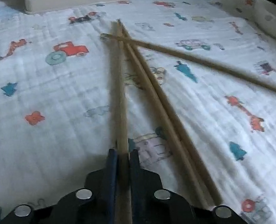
The white bowl at (274, 21) is at a depth of 33 centimeters.
Going straight from the white bowl at (274, 21) to the surface at (266, 80) covers 22 centimeters.
The distance separating the surface at (136, 15) and the surface at (137, 38) is roughly 8 centimeters.
Relative to the camera, the surface at (266, 80) sits at a depth of 23 centimeters.
In camera coordinates, the surface at (137, 38) has a depth of 23 centimeters.
The range from the camera to the surface at (236, 40) is 29 centimeters.
